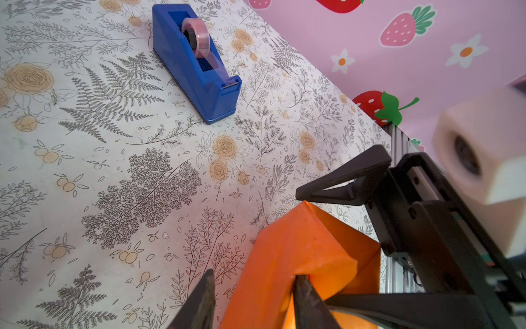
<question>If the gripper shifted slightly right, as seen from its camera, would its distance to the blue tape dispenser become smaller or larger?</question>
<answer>larger</answer>
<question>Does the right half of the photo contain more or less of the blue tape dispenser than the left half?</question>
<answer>less</answer>
